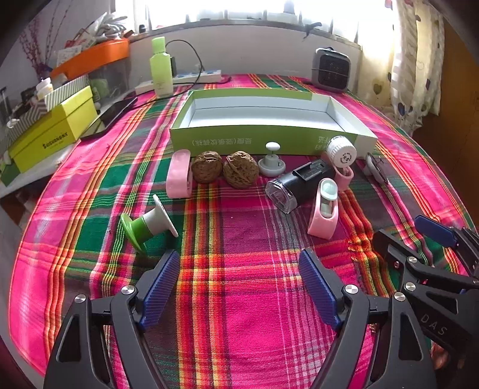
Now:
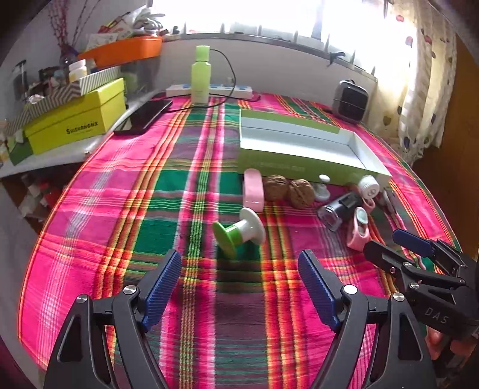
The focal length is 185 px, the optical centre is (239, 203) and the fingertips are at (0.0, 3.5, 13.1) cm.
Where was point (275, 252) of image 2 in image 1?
[199, 245]
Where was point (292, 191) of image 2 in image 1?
[226, 167]
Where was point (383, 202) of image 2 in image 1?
[367, 170]
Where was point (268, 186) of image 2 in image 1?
[196, 166]
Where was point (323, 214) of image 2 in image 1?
[272, 192]
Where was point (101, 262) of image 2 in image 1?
[53, 261]
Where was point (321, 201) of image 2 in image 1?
[271, 175]
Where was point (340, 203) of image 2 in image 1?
[295, 175]
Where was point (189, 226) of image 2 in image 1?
[117, 221]
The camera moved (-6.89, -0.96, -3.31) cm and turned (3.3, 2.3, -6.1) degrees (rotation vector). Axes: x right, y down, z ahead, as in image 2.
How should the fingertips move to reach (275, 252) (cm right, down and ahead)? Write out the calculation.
Match in image 1: (199, 245)
Lens distortion: small
Without the rotation = (199, 245) rotated by (-3.3, -2.3, 6.1) degrees = (186, 252)
Shift in x = 186 - 275 = -89 px
Pixels from centre = 186 - 239 = -53 px
Depth = (focal length * move right - pixels from centre * move ahead) / shift = (185 * (-6.89) - (-53) * (-3.31)) / (-89) = (-1274.65 - 175.43) / (-89) = -1450.08 / (-89) = 16.3 cm
Right of the camera ≈ 3.2 cm
Down from the camera ≈ 4.5 cm
From the fingertips = (right, down, depth) - fingertips = (3.2, 4.5, 16.3) - (0.0, 3.5, 13.1) = (3.2, 1.0, 3.2) cm
Between the fingers? no
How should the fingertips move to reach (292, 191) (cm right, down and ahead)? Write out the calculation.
Match in image 1: (226, 167)
Lens distortion: small
Without the rotation = (226, 167) rotated by (-3.3, -2.3, 6.1) degrees = (222, 176)
Shift in x = 222 - 292 = -70 px
Pixels from centre = 222 - 239 = -17 px
Depth = (focal length * move right - pixels from centre * move ahead) / shift = (185 * (-6.89) - (-17) * (-3.31)) / (-70) = (-1274.65 - 56.27) / (-70) = -1330.92 / (-70) = 19.0 cm
Right of the camera ≈ 5.6 cm
Down from the camera ≈ -1.3 cm
From the fingertips = (right, down, depth) - fingertips = (5.6, -1.3, 19.0) - (0.0, 3.5, 13.1) = (5.6, -4.8, 5.9) cm
Between the fingers? no
